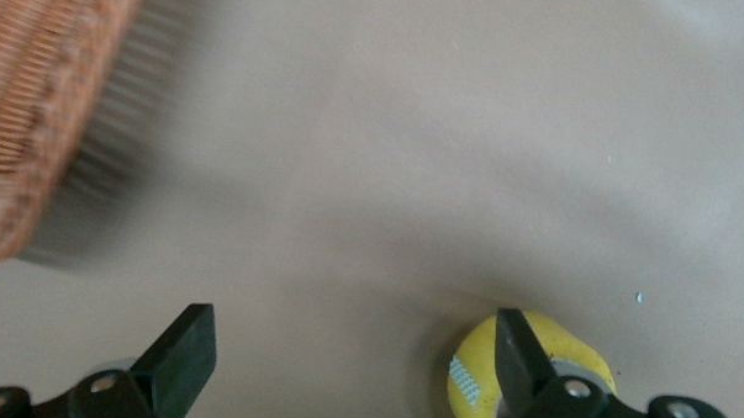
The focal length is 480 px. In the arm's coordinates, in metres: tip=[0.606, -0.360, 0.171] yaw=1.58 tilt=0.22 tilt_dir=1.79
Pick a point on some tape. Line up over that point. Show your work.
Tape: at (473, 381)
Going straight down, the gripper lands at: (318, 233)
Error right in the picture ≈ 0.099 m
Error up in the picture ≈ -0.100 m
Picture right, in the arm's axes = (cos(yaw), sin(yaw)) = (cos(1.58), sin(1.58)) = (-0.009, 1.000)
Picture up, in the arm's axes = (-sin(yaw), cos(yaw)) = (-1.000, -0.009)
Move = error right × picture right + error up × picture up = 0.099 × (-0.009, 1.000) + (-0.100) × (-1.000, -0.009) = (0.099, 0.100) m
Goal = tip + move = (0.606, -0.360) + (0.099, 0.100) = (0.705, -0.260) m
Distance to move = √(0.099² + 0.100²) = 0.141 m
Lined up before moving (within 0.02 m)? 0.141 ≥ 0.02, so no
